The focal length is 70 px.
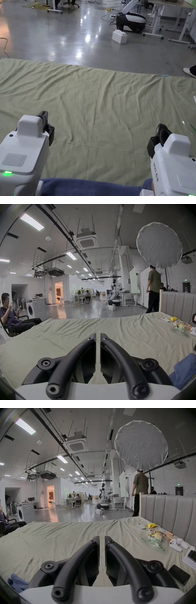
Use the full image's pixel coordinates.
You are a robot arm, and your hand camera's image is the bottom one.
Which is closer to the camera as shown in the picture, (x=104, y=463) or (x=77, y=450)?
(x=77, y=450)

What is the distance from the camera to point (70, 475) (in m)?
6.860

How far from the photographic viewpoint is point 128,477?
11.206 feet

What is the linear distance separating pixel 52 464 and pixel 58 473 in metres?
1.129

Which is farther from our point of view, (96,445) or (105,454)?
(105,454)

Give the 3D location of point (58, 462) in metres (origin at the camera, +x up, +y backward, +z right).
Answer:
(4.001, -5.242, -3.728)

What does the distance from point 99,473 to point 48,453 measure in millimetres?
5102

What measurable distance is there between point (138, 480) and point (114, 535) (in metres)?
1.896

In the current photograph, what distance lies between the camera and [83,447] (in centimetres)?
266.0

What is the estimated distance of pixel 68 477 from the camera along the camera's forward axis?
272.38 inches

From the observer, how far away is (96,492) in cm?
700.8

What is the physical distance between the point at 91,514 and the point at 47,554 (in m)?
3.060

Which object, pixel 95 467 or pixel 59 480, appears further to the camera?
pixel 95 467

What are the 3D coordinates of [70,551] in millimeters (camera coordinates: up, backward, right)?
(-314, -419, -193)

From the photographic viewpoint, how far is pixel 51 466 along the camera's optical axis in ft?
17.632

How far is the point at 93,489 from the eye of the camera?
277.59 inches

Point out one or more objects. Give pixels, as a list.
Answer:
- grey headboard (178,511)

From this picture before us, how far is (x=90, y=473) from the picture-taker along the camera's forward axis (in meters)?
7.057
